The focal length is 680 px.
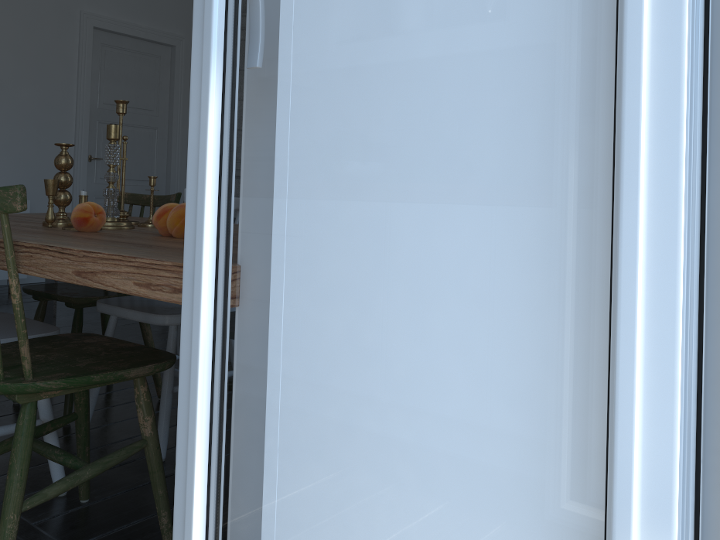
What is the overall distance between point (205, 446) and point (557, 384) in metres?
16.5

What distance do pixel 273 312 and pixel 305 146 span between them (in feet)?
12.9

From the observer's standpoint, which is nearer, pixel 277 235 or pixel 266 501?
pixel 266 501

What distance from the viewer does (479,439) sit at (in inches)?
639

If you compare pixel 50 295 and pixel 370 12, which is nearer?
pixel 50 295

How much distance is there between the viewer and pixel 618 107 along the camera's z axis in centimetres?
49

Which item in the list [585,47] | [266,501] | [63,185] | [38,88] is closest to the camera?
[63,185]

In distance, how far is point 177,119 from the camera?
274 inches

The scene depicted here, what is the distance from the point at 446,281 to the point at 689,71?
1638cm

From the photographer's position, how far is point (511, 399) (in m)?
16.4

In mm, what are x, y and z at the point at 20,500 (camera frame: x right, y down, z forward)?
(-658, 443, 1392)

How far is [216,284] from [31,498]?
0.90 meters

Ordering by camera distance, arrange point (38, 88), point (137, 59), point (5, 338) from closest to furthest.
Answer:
point (5, 338) → point (38, 88) → point (137, 59)

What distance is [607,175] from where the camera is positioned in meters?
16.3

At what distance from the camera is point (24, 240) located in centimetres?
133

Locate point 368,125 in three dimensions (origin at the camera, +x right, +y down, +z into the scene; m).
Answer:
(0.21, -3.49, 16.25)

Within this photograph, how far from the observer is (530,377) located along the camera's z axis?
16.5 meters

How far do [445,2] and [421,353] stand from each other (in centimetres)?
841

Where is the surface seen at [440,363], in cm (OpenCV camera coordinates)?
(191, 220, 1654)

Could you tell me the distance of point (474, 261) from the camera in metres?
16.8

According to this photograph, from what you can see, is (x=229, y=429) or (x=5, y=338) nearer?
(x=5, y=338)

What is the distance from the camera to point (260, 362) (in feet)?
50.7

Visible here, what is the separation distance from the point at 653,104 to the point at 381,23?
1625cm
